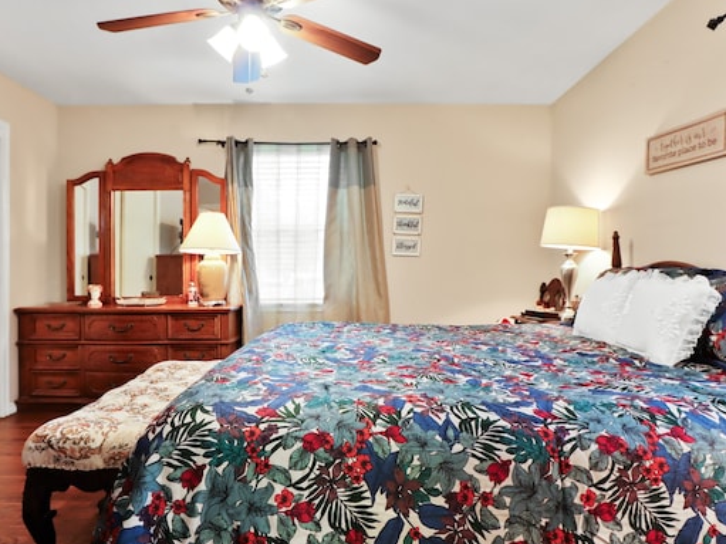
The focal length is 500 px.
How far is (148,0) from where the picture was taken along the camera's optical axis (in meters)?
2.52

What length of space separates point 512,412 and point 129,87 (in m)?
3.75

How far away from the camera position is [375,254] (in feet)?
13.2

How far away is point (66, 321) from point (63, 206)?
1.06m

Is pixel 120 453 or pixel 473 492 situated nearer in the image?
pixel 473 492

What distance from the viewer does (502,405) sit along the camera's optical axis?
108cm

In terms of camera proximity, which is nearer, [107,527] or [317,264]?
[107,527]

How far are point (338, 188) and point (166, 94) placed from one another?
4.92 ft

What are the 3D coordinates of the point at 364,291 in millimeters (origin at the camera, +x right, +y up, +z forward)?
(11, -162, 4010)

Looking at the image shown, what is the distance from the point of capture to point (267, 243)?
4.09 metres

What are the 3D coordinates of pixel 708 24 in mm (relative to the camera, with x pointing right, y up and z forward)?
(1491, 1067, 2163)

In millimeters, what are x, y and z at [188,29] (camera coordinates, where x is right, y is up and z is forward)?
(-998, 1386, 2855)

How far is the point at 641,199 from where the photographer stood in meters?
2.83

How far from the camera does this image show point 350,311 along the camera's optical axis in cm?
402

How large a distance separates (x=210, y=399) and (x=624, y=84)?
9.98 ft

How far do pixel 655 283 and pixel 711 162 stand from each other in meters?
0.94

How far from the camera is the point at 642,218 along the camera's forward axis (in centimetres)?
282

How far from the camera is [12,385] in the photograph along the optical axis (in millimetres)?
3579

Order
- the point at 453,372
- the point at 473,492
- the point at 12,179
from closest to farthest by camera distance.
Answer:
the point at 473,492, the point at 453,372, the point at 12,179

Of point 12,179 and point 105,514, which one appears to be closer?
point 105,514

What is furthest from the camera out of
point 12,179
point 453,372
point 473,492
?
point 12,179

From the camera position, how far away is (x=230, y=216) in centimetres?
400

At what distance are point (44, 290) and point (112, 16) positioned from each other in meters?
2.35
